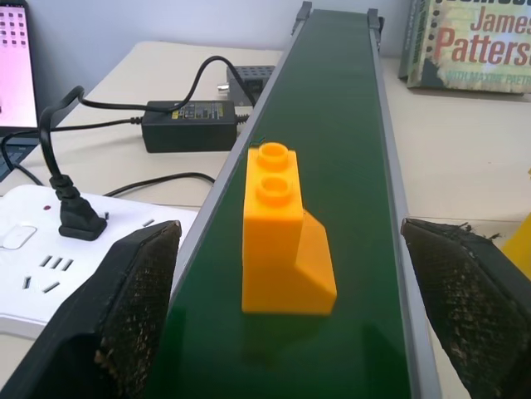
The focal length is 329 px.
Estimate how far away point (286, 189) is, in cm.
9.2
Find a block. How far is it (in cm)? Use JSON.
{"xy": [284, 234], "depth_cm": 9.1}
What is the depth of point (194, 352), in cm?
10.3
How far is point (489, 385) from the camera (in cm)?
6.4
